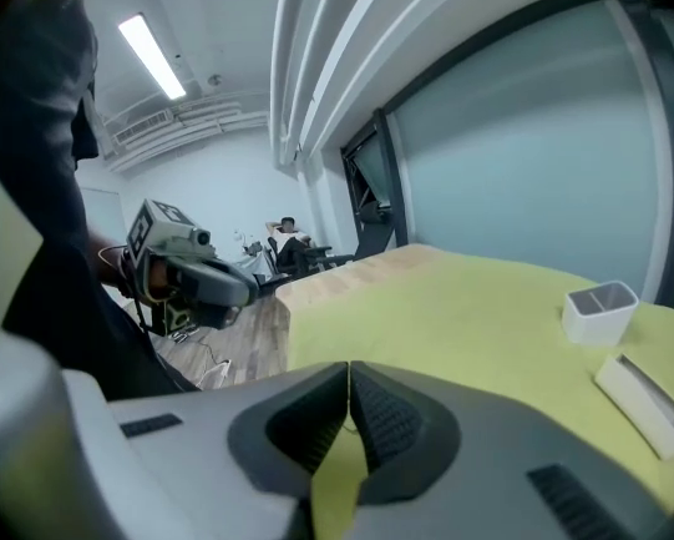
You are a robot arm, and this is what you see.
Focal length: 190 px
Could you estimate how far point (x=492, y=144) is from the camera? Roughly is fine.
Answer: about 0.6 metres
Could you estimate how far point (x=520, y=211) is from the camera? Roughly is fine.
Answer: about 0.6 metres
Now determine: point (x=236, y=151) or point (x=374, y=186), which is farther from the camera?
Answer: point (x=236, y=151)
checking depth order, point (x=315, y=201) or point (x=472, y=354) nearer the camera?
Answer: point (x=472, y=354)
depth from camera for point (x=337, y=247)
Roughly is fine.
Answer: about 2.5 metres
